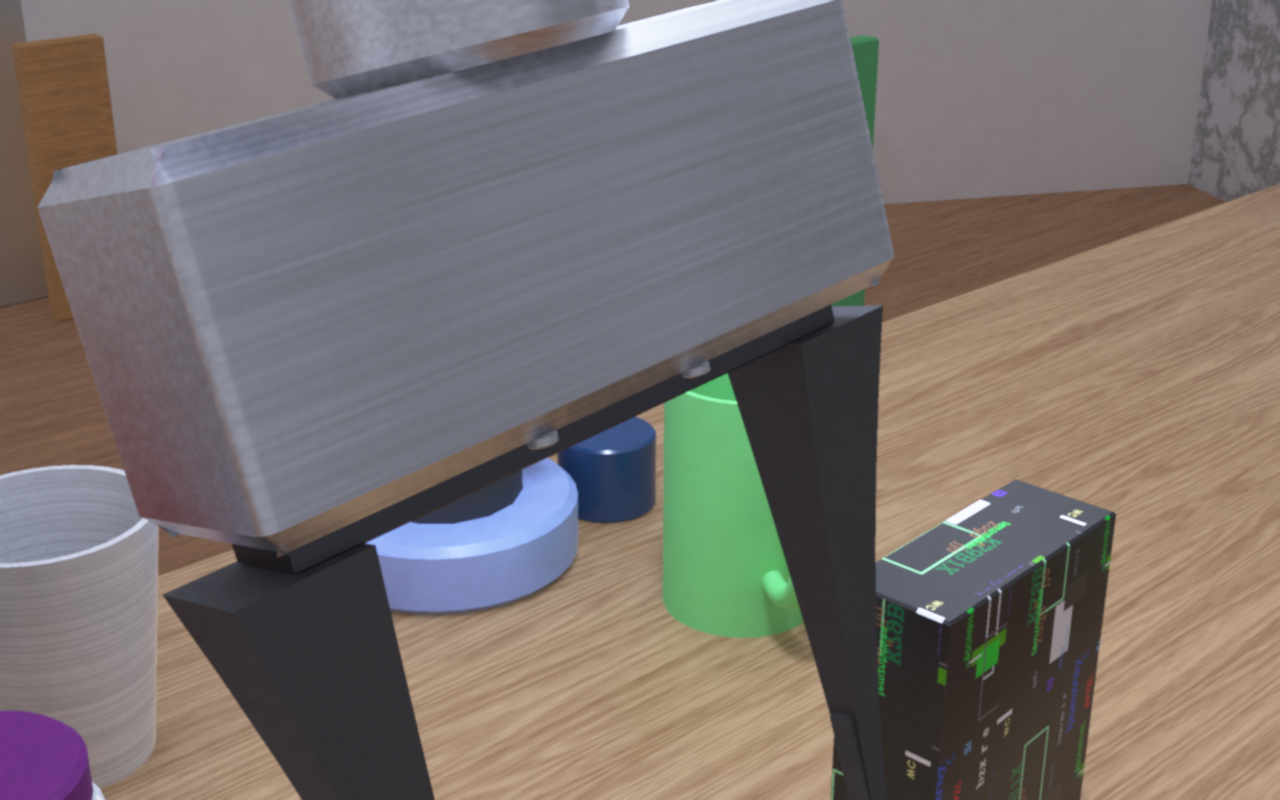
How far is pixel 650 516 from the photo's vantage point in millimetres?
842

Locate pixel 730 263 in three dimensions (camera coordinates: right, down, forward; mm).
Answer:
(15, -23, 267)

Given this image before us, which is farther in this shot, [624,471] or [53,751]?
[624,471]

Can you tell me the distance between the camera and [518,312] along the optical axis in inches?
9.39

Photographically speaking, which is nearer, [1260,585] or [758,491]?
[758,491]

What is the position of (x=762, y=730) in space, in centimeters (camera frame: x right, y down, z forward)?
(5.0, 13.5, 66.2)

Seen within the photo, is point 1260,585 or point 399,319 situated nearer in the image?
point 399,319

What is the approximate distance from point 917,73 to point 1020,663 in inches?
143.46

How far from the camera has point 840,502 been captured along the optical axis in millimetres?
306

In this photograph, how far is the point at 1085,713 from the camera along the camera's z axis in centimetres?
50.5

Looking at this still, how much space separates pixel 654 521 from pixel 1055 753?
36.5 centimetres

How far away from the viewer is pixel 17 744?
429mm

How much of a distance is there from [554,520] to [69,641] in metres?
0.245

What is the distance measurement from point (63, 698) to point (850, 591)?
1.285ft

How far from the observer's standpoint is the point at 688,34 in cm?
26.1

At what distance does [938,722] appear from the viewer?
0.433 metres

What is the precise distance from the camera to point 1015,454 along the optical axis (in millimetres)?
915
